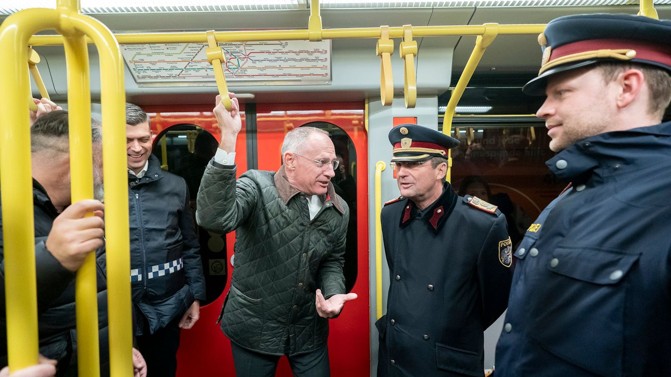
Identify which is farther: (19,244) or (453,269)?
(453,269)

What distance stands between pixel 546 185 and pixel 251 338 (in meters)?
2.73

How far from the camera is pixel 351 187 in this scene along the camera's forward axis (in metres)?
2.65

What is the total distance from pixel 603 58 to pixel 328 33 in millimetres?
871

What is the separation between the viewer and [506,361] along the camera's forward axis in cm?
101

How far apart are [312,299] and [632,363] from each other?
1.36 metres

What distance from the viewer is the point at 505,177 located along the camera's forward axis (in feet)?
9.82

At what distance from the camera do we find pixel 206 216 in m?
1.43

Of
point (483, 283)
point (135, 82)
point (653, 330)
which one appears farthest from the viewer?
point (135, 82)

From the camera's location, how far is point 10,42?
1.95 feet

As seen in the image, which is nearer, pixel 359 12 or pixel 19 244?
pixel 19 244

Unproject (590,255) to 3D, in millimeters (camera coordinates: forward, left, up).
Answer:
(854, -630, -165)

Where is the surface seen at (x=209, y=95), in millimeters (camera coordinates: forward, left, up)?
(2410, 879, 652)

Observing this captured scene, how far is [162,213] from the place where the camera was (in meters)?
1.98

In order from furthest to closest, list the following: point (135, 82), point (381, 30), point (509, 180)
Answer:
1. point (509, 180)
2. point (135, 82)
3. point (381, 30)

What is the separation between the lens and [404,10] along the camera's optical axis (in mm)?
1901

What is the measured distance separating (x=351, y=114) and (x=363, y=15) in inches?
30.5

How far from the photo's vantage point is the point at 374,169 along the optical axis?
2.49 metres

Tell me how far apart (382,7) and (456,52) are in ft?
2.94

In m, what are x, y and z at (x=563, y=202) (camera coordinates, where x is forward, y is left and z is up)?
(1.00, -0.66, -0.04)

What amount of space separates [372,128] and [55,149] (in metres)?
1.89

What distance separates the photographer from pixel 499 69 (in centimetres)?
287
